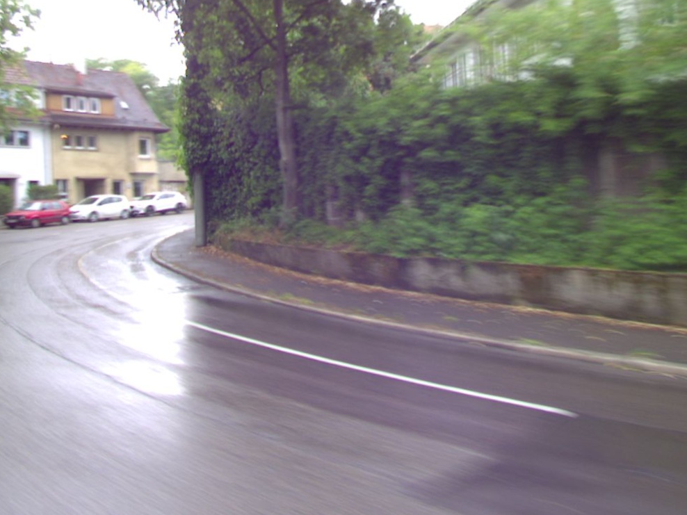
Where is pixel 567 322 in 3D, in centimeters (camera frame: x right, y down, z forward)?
(277, 77, 904)

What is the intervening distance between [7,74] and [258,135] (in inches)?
842

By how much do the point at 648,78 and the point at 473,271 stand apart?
3509 mm

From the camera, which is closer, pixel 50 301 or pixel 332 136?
pixel 50 301

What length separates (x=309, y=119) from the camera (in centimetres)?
1444

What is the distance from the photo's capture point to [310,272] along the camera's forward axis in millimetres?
13154

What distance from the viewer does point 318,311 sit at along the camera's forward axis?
10.3 m

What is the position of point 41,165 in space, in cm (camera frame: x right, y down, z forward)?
(-1882, -551, 4141)

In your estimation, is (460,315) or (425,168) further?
(425,168)

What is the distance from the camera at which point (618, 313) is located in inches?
347

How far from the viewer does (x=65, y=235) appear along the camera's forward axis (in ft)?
115

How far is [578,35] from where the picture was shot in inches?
364

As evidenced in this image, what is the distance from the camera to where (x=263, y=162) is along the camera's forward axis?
51.5ft

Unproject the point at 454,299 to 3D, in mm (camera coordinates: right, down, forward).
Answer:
(1604, 581, 10447)

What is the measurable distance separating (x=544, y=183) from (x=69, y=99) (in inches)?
1557

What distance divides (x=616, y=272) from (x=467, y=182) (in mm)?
2945

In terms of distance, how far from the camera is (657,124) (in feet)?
30.4

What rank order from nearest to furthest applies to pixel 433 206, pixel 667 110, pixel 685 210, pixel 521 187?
pixel 685 210, pixel 667 110, pixel 521 187, pixel 433 206

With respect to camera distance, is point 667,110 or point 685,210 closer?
point 685,210

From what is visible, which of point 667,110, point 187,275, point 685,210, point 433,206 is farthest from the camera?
point 187,275

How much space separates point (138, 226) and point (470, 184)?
34.3 metres

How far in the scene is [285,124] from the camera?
572 inches

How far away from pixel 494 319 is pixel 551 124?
2.66 meters
